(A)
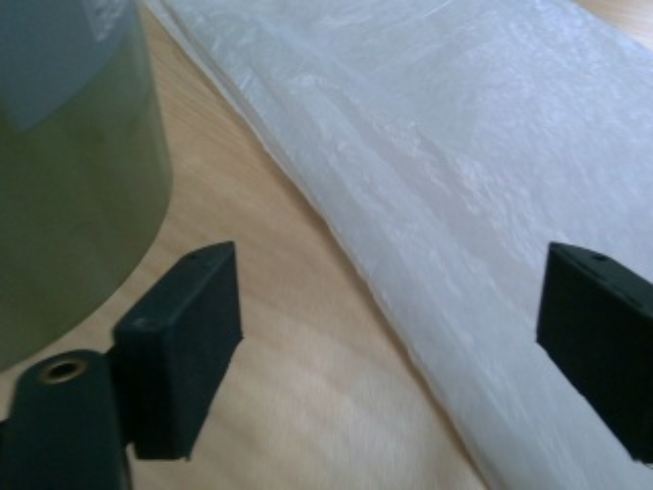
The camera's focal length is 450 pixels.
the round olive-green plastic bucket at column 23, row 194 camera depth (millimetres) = 110
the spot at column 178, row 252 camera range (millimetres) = 167
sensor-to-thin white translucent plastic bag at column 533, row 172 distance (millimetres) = 196
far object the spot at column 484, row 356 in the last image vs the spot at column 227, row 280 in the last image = spot at column 484, row 356 in the last image
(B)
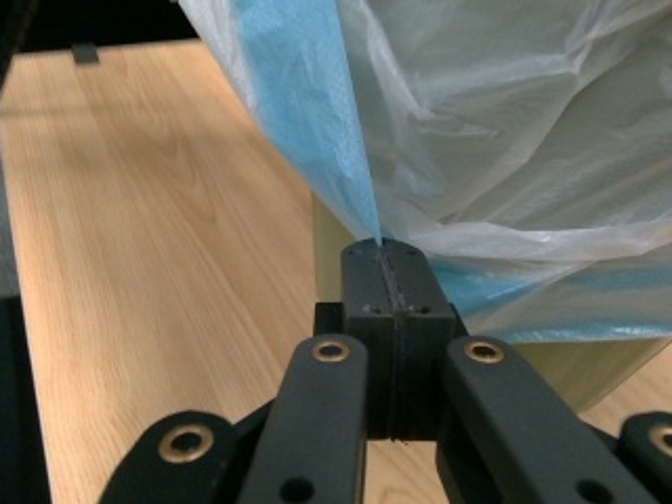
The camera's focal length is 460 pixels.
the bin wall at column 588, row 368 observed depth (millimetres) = 173
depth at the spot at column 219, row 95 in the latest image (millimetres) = 392
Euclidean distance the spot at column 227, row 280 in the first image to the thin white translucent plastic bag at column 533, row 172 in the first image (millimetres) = 159
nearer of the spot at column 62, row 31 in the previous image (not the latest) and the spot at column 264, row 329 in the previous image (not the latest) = spot at column 62, row 31 in the previous image (not the latest)
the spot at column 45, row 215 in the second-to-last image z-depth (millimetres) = 118
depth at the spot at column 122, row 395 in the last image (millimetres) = 180
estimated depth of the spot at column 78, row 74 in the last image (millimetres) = 402
